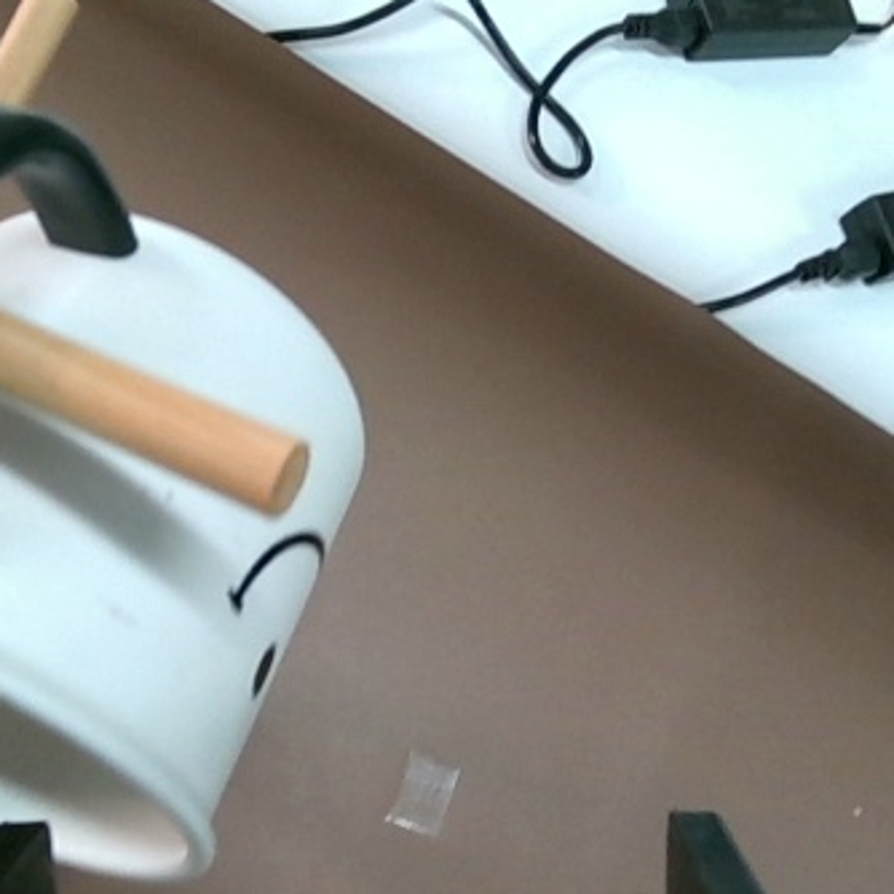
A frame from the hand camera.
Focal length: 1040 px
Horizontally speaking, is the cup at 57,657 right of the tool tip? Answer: no
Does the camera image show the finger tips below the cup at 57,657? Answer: yes
